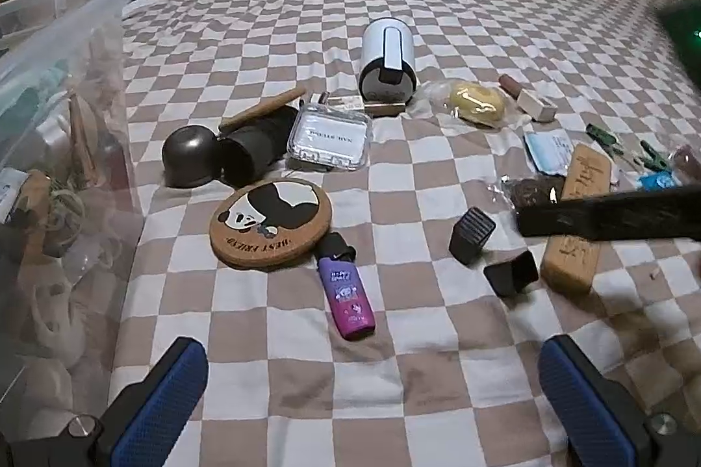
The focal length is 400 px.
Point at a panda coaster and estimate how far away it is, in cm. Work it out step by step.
Position in the image: (268, 222)
Edge pixels: (212, 246), (329, 199)
Size in the image = sqrt((329 - 212)^2 + (246 - 199)^2) = 126 px
Physical size: about 9.7 cm
Distance = focal length * physical size / size in the image = 400 * 9.7 / 126 = 30.8 cm
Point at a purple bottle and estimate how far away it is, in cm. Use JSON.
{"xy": [351, 310], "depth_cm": 24.5}
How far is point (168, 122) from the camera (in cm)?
40.7
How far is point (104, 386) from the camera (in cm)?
19.4
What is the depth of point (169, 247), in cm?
28.8
